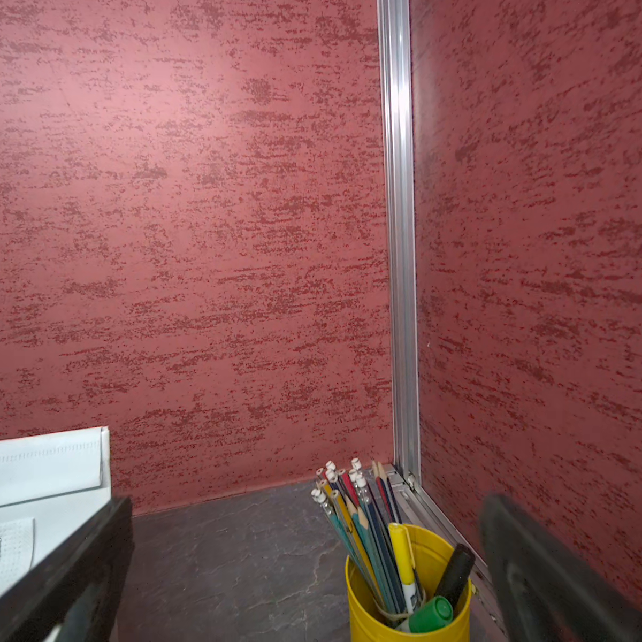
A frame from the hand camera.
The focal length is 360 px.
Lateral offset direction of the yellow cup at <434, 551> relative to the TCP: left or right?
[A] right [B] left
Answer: A
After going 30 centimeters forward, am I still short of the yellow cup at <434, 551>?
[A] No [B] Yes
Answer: A
